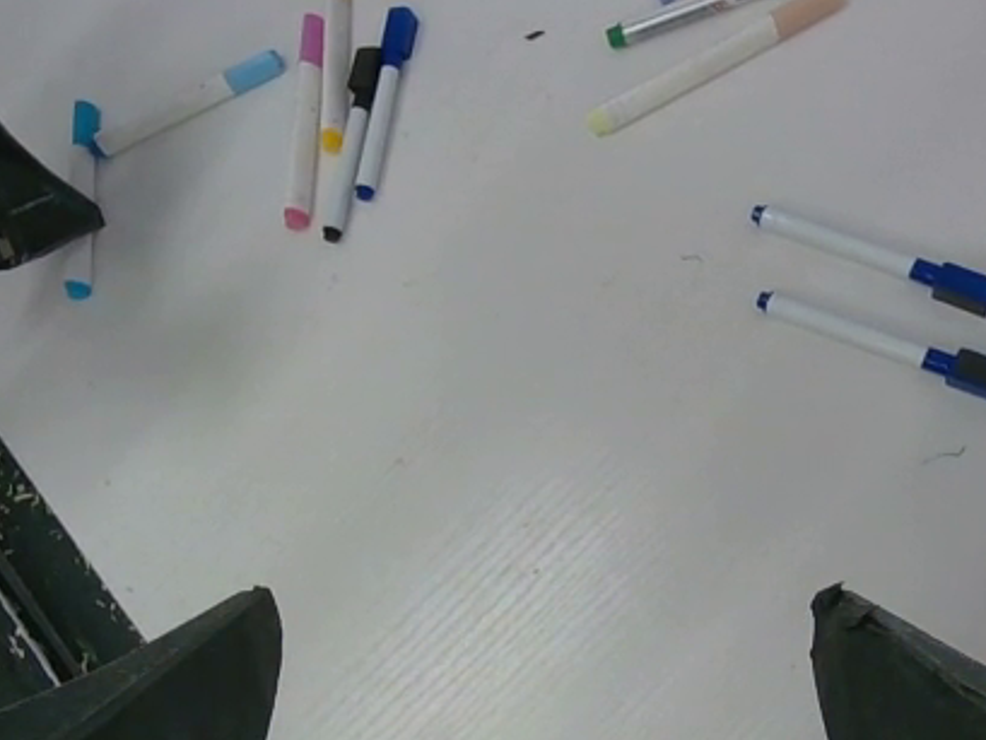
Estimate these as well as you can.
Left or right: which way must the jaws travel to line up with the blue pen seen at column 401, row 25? left
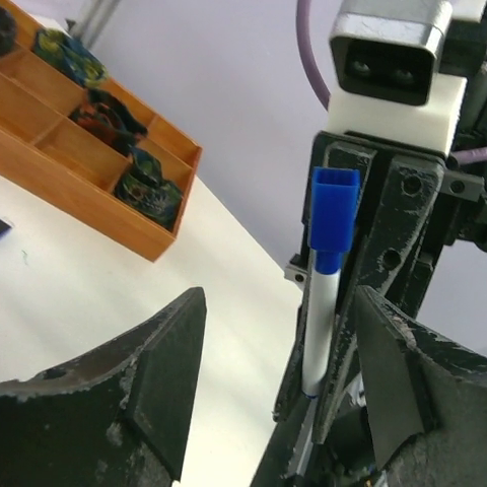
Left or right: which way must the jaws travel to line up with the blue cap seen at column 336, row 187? right
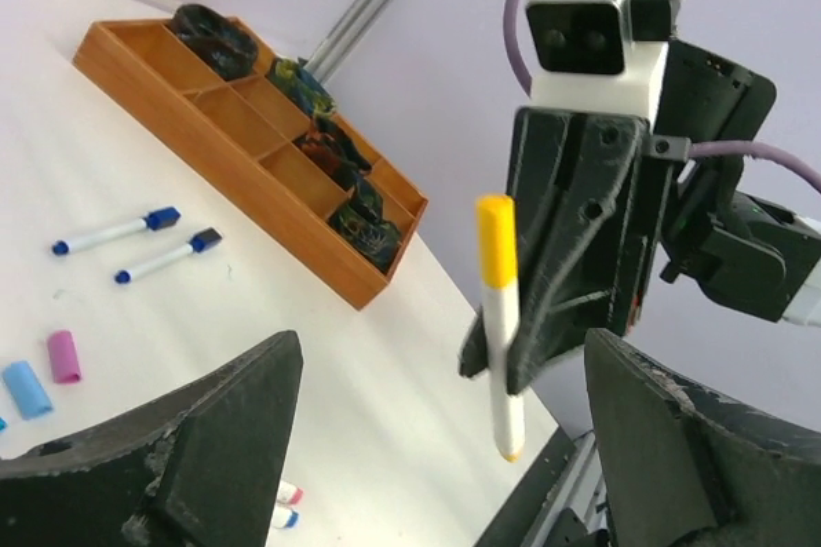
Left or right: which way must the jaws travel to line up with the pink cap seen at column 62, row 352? left
